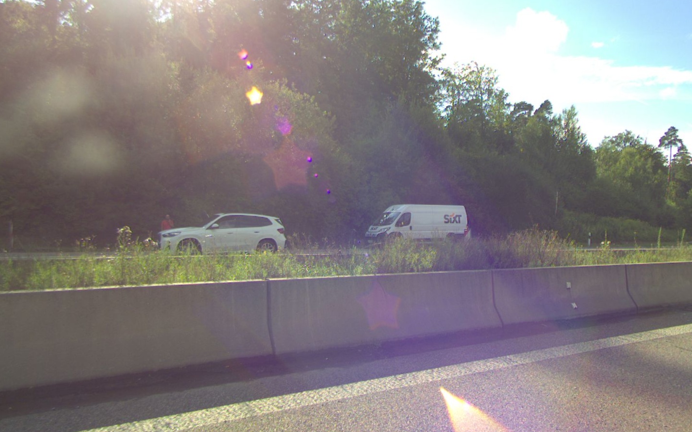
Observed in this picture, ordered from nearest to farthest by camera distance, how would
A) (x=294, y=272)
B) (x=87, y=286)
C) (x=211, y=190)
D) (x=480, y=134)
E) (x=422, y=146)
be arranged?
1. (x=87, y=286)
2. (x=294, y=272)
3. (x=211, y=190)
4. (x=422, y=146)
5. (x=480, y=134)

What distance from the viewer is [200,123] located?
24.6m

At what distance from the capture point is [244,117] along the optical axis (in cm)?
2628

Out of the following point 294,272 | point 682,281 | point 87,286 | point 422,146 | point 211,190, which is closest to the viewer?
point 87,286

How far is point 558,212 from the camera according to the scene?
42327 mm

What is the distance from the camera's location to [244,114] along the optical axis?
26.4 metres

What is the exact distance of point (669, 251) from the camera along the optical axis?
10.5 meters

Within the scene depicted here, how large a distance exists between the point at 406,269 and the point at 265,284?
1949mm

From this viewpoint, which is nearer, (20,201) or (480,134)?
(20,201)

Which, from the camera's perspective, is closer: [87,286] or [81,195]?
[87,286]

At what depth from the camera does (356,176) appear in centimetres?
3058

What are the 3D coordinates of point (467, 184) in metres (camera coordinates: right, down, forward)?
(9.72, -2.40, 37.97)

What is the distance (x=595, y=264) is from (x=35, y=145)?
2476 cm

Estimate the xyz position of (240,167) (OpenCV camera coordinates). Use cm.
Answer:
(-588, -261, 2659)

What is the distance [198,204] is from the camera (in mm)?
25682

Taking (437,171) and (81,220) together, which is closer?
(81,220)

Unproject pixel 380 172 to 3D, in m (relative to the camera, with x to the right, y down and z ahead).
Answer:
(2.37, -2.86, 32.78)

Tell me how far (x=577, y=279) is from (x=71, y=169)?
2127 cm

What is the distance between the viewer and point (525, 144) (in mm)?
69712

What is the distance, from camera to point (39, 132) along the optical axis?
2356 centimetres

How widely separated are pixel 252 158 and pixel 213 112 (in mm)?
3210

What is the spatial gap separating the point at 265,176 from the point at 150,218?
7303 mm

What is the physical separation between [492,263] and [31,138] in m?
23.8
